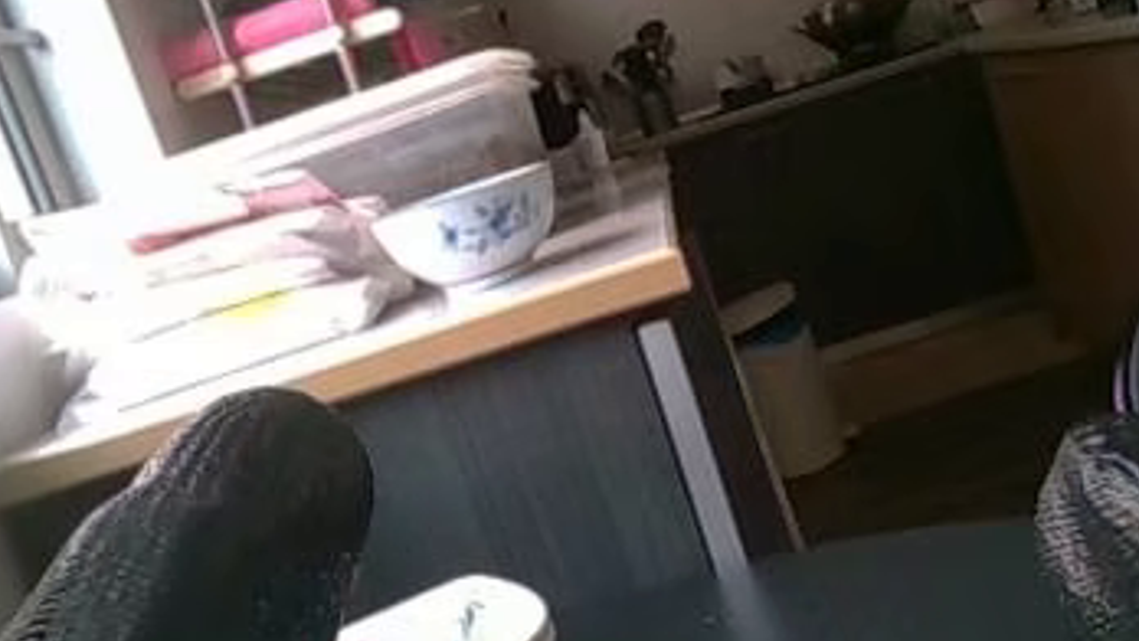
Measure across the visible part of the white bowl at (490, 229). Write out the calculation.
Physical size ≈ 10.4 cm
Edge pixels: (397, 263), (554, 207)
Size in pixels = √((554 − 397)² + (263 − 207)²) = 167 px
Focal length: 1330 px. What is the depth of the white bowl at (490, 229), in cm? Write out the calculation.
Distance = focal length × physical size / size in pixels = 1330 × 10.4 / 167 = 82.8 cm
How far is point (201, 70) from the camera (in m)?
1.221
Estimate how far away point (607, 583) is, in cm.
77.6
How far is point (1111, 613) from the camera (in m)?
0.089
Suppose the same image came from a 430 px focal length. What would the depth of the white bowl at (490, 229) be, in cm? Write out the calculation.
Distance = focal length × physical size / size in pixels = 430 × 10.4 / 167 = 26.8 cm
